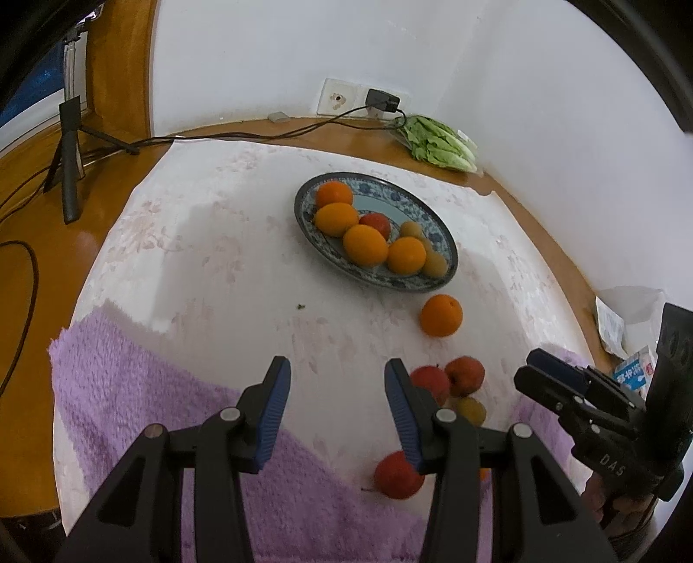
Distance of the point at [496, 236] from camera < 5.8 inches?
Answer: No
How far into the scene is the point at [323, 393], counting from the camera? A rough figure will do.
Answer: 6 inches
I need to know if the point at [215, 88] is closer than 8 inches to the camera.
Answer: No
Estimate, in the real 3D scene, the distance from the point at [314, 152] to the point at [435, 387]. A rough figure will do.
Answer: 14 inches
